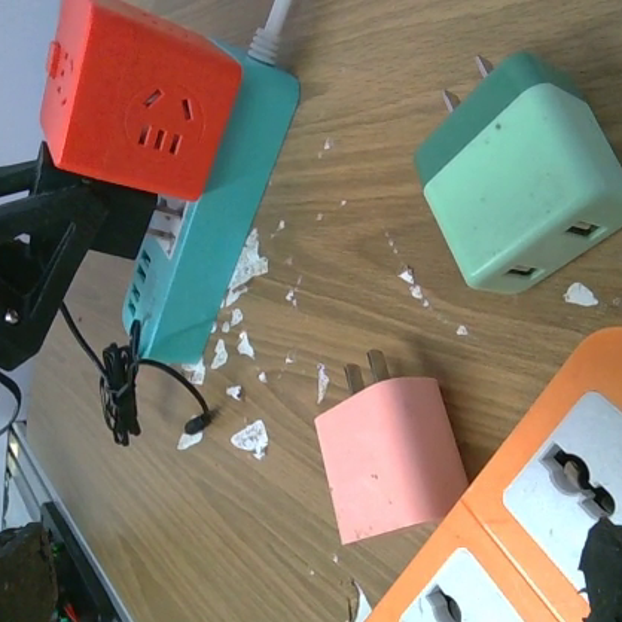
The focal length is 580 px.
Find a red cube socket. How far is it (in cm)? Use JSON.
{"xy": [142, 90], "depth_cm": 21.0}
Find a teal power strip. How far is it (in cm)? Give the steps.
Location: (191, 246)
Edge pixels: (150, 358), (261, 64)
Span in pixels = √((261 - 150)² + (358 - 64)²) = 314 px
True span ≈ 14.6 cm
Depth = focal length · true span / span in pixels = 580 · 14.6 / 314 = 27.0 cm
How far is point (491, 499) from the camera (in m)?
0.133
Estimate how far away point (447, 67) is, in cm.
18.7
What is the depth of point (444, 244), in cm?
18.6
